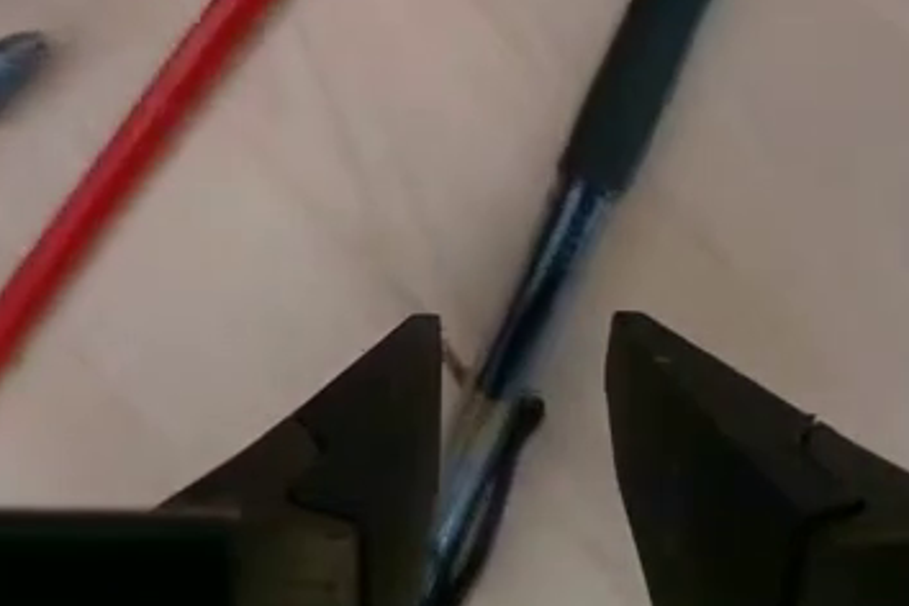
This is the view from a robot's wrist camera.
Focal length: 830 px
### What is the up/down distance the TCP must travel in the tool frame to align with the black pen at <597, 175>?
up 1.9 centimeters

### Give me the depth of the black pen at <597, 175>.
11.7 centimeters

